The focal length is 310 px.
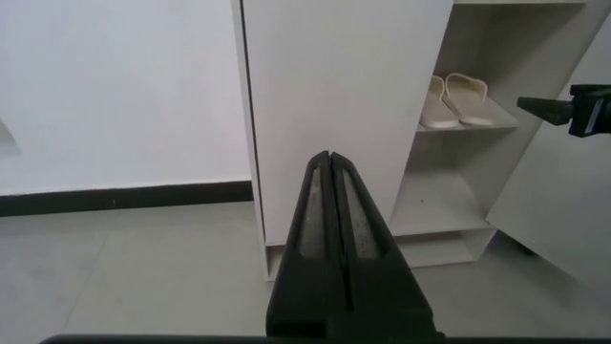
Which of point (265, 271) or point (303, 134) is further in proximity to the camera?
point (265, 271)

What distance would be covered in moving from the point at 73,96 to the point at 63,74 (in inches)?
1.85

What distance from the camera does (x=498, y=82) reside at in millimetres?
634

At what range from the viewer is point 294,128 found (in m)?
0.453

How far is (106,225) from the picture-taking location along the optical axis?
0.812 meters

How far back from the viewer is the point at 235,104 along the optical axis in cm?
71.3

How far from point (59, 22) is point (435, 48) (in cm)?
66.7

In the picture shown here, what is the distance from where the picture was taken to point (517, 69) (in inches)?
22.94

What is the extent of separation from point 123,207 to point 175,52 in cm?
45.6

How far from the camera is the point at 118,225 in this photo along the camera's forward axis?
0.813 meters

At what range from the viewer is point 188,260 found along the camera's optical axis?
2.475 ft

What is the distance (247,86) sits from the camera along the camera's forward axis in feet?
1.300

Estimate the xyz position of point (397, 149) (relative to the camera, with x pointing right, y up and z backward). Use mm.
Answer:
(157, 44, -506)

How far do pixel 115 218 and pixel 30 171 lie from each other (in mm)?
221

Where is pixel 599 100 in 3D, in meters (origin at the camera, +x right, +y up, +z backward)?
(0.299, 0.076, -0.306)

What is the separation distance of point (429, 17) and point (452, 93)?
300 millimetres

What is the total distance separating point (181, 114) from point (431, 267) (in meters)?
0.706

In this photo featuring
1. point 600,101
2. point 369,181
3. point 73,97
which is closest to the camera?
point 600,101

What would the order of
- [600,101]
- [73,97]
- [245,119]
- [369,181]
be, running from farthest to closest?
[73,97]
[369,181]
[245,119]
[600,101]

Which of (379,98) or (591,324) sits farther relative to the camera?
(591,324)

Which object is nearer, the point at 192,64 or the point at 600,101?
the point at 600,101

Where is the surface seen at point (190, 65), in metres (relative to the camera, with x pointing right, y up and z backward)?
(-0.234, 0.233, -0.651)

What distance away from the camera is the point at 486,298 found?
0.713 meters
